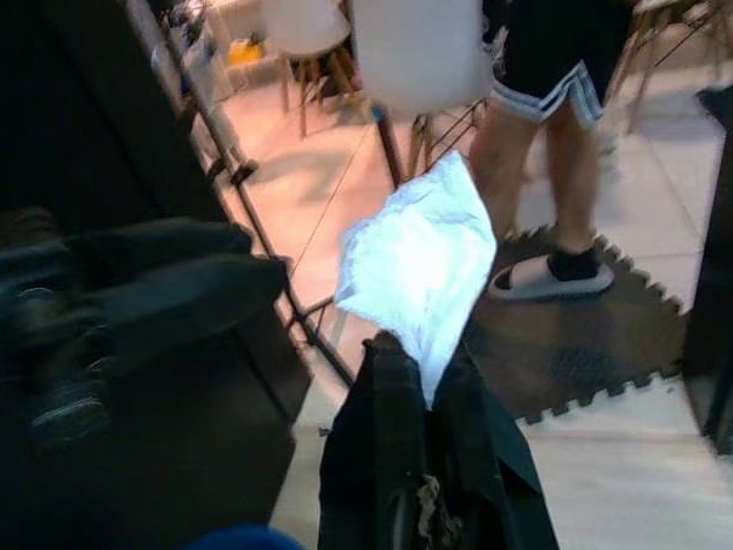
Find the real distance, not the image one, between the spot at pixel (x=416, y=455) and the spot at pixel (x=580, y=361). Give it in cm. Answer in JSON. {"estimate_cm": 98.9}
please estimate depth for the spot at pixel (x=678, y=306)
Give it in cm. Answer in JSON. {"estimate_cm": 99.3}
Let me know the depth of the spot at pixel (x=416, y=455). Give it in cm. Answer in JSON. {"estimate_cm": 6.8}
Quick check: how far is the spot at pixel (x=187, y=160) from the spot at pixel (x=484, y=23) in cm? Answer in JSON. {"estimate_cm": 51.4}
